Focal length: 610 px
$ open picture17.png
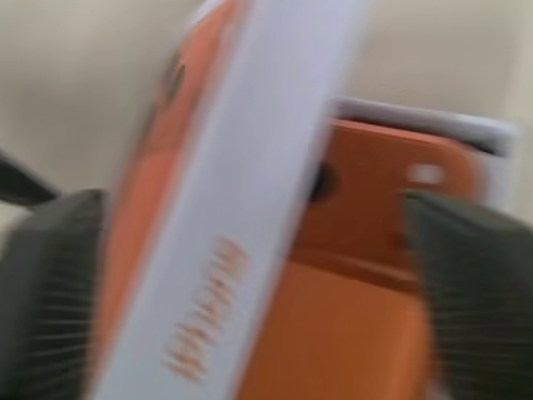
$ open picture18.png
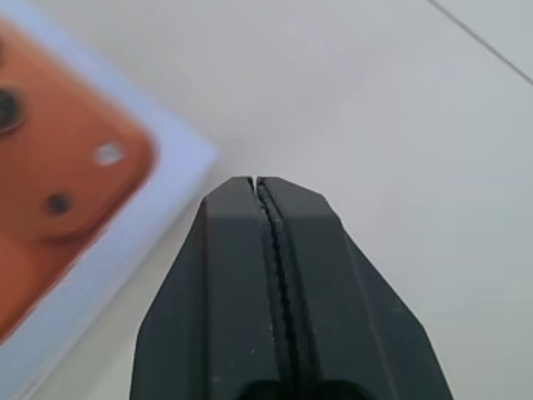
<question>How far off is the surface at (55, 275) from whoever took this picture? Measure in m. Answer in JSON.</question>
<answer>{"answer_m": 0.158}</answer>
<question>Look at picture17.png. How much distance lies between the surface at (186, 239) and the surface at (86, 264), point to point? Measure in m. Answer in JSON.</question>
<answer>{"answer_m": 0.040}</answer>
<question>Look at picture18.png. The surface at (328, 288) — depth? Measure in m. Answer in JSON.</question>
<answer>{"answer_m": 0.069}</answer>
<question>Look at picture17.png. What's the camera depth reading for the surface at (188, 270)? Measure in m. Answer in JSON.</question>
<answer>{"answer_m": 0.126}</answer>
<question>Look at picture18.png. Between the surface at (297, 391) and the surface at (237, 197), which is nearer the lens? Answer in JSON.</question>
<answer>{"answer": "surface at (297, 391)"}</answer>
